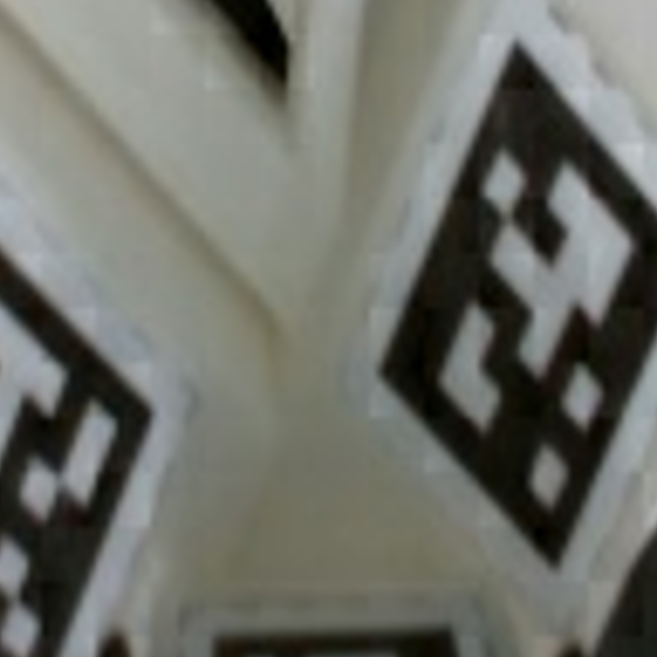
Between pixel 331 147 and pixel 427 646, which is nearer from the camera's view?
pixel 427 646

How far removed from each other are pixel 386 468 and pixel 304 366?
0.010 meters

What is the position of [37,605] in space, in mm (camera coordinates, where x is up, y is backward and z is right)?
(-16, -113, -30)

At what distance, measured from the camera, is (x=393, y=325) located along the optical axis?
111 mm

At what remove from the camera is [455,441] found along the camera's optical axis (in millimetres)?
113

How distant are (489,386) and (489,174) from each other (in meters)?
0.013

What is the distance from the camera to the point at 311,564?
0.115m

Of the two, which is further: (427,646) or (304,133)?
(304,133)

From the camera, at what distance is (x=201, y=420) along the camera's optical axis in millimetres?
111

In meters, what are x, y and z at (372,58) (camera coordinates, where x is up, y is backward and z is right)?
(0.018, -0.125, 0.005)

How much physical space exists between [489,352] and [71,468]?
43mm

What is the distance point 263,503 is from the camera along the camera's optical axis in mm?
114

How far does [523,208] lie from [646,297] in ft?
0.046

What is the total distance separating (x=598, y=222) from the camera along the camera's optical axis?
0.111 m

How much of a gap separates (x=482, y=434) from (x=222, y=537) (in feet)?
0.091

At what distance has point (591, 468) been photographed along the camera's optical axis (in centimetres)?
11.5

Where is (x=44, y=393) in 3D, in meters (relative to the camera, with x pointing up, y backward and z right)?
(-0.004, -0.109, -0.029)

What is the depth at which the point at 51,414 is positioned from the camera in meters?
0.110

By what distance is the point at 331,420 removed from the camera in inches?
4.43
